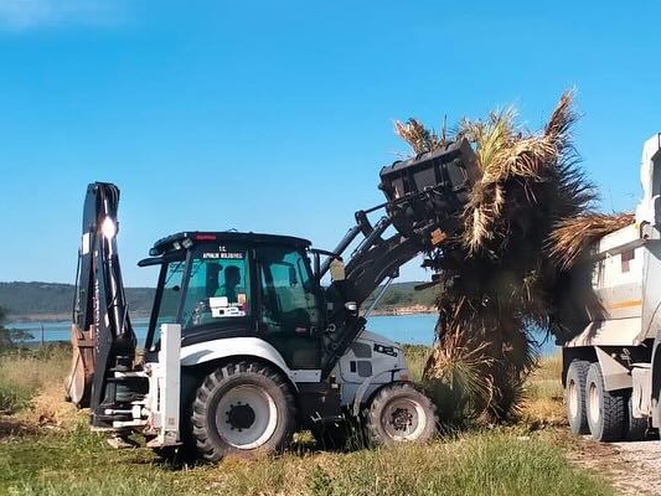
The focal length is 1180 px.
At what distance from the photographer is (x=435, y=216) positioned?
15.2 m

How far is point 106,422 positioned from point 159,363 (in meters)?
1.49

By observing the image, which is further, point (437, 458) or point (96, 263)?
point (96, 263)

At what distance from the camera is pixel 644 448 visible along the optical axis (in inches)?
558

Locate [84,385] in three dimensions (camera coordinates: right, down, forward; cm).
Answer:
(-312, 176, 1526)

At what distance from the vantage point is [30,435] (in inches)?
694

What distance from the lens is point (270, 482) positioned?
989cm

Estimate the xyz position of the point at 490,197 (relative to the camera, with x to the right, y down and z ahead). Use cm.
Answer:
(205, -64, 1503)

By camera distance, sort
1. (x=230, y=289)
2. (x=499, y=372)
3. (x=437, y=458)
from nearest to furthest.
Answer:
(x=437, y=458) → (x=230, y=289) → (x=499, y=372)

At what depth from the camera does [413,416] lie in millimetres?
14103

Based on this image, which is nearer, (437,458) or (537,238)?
(437,458)

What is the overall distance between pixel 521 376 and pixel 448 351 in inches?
46.2

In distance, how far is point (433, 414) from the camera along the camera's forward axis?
551 inches

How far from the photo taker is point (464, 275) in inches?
624

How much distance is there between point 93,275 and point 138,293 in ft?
1.90

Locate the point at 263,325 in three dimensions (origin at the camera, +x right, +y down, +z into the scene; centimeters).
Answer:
(-76, 89, 1359)

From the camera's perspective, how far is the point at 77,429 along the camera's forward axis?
17988mm

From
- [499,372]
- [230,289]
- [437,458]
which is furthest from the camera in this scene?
[499,372]

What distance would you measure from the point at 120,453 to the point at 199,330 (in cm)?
264

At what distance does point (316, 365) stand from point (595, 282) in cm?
396

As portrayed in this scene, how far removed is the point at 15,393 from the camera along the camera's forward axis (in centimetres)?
2255

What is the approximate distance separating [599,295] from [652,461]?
2.78m
